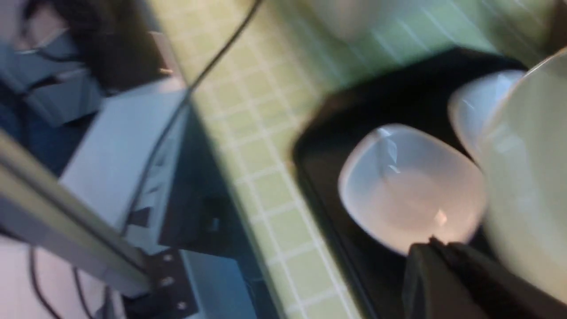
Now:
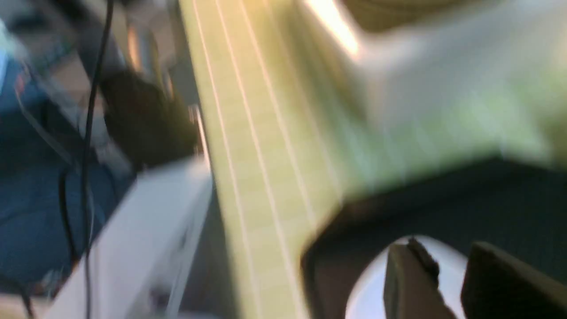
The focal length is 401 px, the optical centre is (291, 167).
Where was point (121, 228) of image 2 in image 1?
[92, 152]
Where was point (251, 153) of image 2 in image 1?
[222, 66]
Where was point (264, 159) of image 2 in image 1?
[236, 70]
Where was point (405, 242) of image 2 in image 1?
[381, 131]
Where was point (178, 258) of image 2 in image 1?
[154, 179]
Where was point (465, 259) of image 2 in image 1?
[434, 140]
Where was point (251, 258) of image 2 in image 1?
[238, 160]
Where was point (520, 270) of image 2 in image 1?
on the gripper
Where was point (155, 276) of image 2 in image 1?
[134, 196]
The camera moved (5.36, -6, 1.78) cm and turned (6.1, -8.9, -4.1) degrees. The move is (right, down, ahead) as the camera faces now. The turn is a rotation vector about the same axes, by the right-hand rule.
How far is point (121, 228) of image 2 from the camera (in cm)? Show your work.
Same point in image 1: (92, 152)
Lens distortion: small
Without the rotation = (92, 152) rotated by (-6.1, 8.9, 4.1) degrees = (165, 183)
Shift in y = 183 - 228 = -45 px
Pixels from centre = 183 - 167 = 16 px
Depth = (focal length · move down - pixels from centre · move ahead) / shift = (401 · (-6) - 16 · 1.78) / (-45) = (-2406 - 28.48) / (-45) = -2434.48 / (-45) = 54.1 cm
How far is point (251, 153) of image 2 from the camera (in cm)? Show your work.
Same point in image 1: (222, 66)
Lens distortion: small
Without the rotation = (222, 66) rotated by (-6.1, 8.9, 4.1) degrees = (291, 109)
Shift in y = 109 - 153 = -44 px
Pixels from centre = 109 - 167 = -58 px
Depth = (focal length · move down - pixels from centre · move ahead) / shift = (401 · (-6) - (-58) · 1.78) / (-44) = (-2406 - (-103.24)) / (-44) = -2302.76 / (-44) = 52.3 cm
